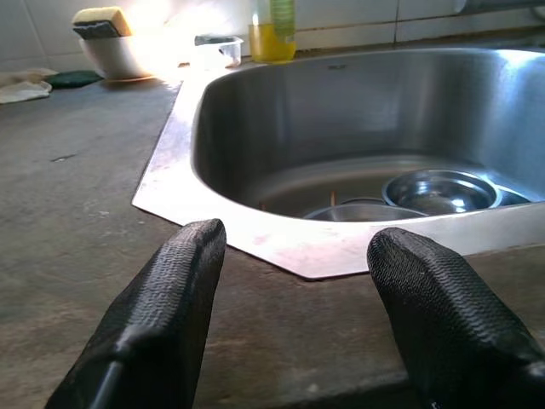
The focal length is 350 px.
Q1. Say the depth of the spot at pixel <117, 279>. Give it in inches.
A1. 5.0 in, roughly.

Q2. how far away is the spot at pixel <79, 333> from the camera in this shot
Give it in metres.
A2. It's 0.106 m away.

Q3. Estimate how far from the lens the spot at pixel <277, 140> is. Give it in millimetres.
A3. Looks like 554 mm.

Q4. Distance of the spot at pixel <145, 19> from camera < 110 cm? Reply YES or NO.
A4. YES.

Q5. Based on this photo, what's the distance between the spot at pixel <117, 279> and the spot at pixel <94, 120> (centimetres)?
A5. Approximately 25.9 cm.

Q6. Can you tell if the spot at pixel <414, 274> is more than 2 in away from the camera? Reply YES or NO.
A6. YES.

